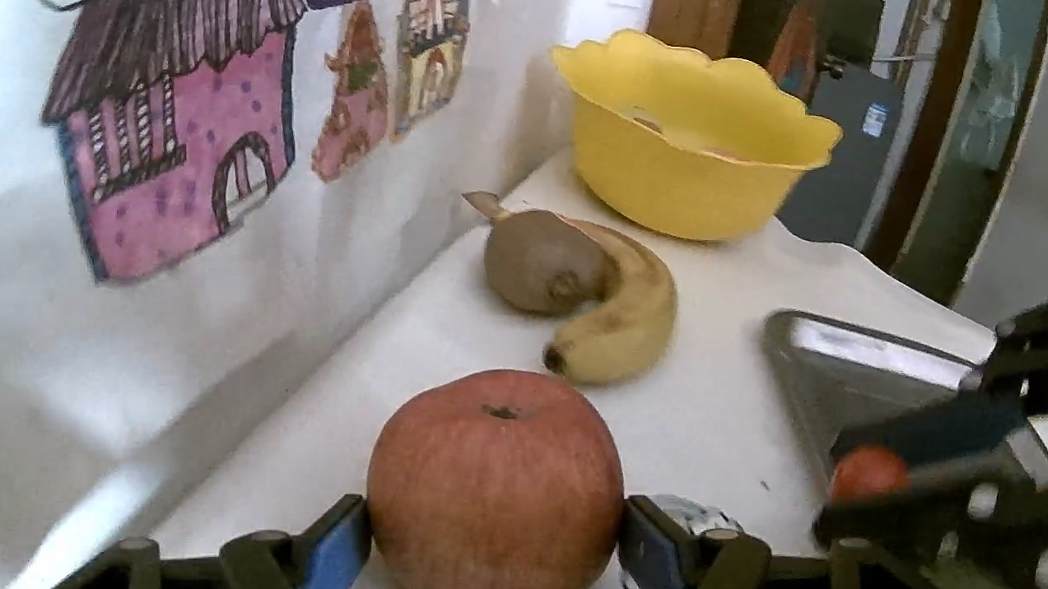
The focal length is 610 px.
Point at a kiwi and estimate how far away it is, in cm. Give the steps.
Position in the image: (541, 266)
Opposite edges: (485, 251), (608, 275)
Apparent size = sqrt((608 - 485)**2 + (275 - 251)**2) = 125 px
True size ~ 6.0 cm
Distance = focal length * true size / apparent size = 610 * 6.0 / 125 = 29.3 cm
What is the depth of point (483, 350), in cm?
26.0
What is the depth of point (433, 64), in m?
0.239
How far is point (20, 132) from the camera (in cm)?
8.1
